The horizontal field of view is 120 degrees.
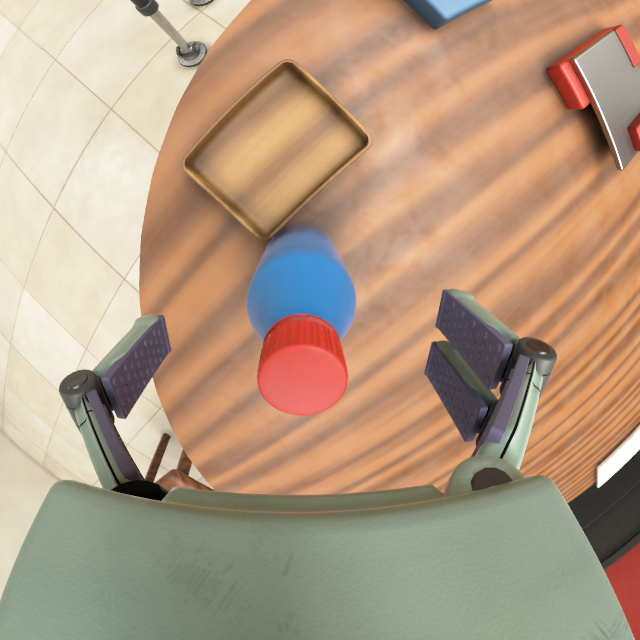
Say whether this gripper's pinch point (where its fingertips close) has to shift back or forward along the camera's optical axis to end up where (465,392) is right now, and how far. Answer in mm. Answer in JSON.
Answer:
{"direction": "back", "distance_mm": 27}

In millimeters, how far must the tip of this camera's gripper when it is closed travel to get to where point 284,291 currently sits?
20

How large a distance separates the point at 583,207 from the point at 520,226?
10.3cm

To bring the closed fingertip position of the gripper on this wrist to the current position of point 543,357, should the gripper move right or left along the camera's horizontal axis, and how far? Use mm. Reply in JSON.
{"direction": "right", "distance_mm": 74}

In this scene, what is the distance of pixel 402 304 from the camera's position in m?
0.272

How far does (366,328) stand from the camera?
0.280m

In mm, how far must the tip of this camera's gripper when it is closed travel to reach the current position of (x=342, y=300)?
27

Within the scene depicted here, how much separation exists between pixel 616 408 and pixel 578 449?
4.86 inches

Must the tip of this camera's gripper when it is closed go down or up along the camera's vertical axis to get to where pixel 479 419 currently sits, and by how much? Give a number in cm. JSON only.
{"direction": "down", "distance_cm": 3.0}

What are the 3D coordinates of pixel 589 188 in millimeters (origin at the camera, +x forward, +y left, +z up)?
(221, -298, 146)

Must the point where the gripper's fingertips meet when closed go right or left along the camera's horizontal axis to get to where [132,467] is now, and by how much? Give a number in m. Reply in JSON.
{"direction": "left", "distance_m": 0.033}

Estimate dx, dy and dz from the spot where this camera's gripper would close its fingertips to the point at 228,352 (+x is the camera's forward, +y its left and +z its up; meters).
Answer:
(0.153, 0.080, -0.025)

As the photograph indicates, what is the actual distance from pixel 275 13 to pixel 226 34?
42mm

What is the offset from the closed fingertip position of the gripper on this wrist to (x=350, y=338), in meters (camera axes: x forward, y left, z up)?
(0.154, -0.037, -0.011)

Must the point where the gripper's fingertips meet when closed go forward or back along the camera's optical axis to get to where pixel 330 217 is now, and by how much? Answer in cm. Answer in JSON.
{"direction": "forward", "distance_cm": 10.3}

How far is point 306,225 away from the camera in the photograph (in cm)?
22.8

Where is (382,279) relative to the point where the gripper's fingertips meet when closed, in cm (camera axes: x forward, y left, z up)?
(13.0, -6.3, 4.1)

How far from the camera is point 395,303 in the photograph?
27.1 cm

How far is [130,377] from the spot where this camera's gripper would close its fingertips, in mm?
71

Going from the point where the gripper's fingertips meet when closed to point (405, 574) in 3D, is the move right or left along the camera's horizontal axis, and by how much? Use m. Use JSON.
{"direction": "right", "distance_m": 0.018}
